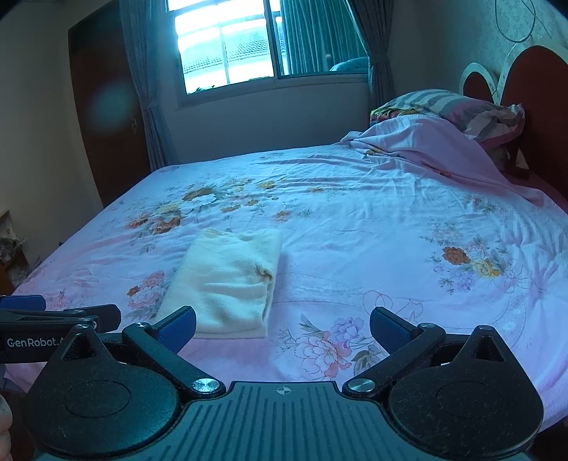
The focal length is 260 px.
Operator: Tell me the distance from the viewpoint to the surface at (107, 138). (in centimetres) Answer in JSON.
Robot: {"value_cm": 205.4}
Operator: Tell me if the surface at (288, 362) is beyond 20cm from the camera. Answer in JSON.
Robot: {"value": true}
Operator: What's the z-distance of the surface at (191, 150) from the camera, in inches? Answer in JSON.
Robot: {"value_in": 82.6}
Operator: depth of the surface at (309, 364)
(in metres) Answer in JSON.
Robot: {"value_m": 0.311}
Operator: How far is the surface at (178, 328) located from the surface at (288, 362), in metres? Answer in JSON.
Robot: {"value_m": 0.244}
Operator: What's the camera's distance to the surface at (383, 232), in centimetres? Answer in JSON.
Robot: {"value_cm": 54.7}
